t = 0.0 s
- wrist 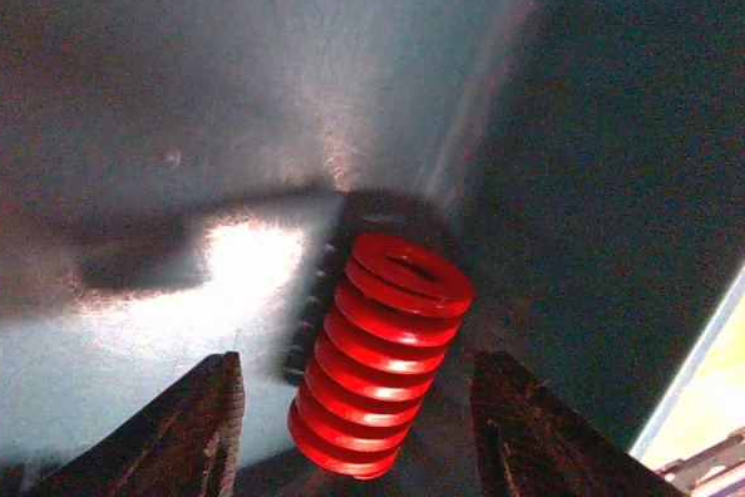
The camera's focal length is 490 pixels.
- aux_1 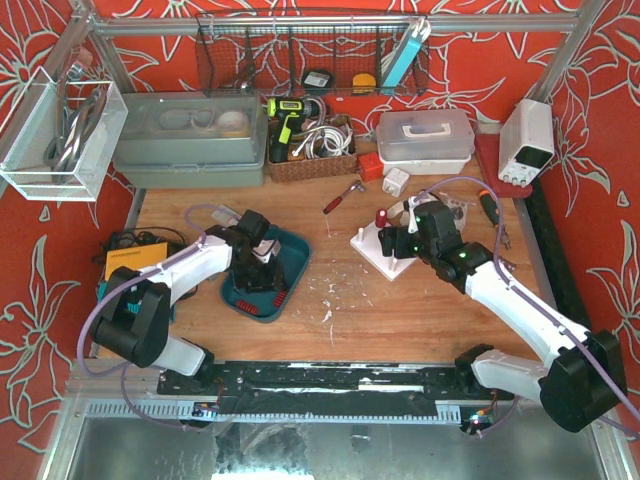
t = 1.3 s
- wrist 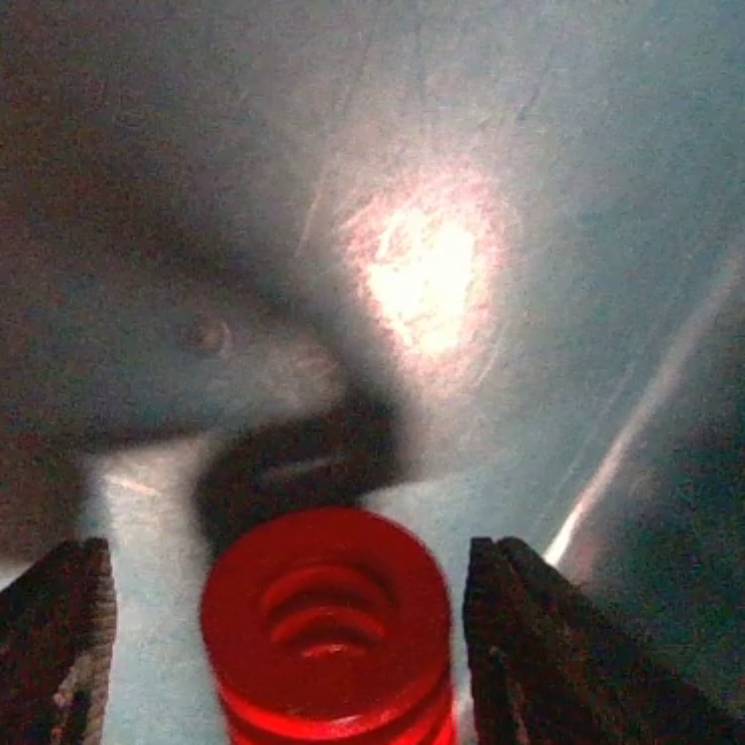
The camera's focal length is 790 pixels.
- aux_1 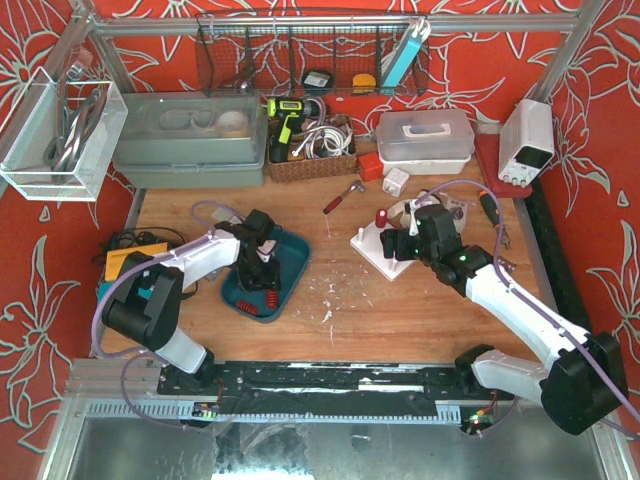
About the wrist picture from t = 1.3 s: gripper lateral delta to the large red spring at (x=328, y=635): Right by 5 mm
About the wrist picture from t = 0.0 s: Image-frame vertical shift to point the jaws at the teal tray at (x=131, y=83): Up
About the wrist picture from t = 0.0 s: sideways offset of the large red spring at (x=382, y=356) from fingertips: Right by 5 mm
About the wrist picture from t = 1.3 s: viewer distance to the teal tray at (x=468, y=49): 82 mm
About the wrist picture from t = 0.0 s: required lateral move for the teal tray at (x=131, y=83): Left
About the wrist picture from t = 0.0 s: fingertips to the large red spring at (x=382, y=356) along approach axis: 7 mm
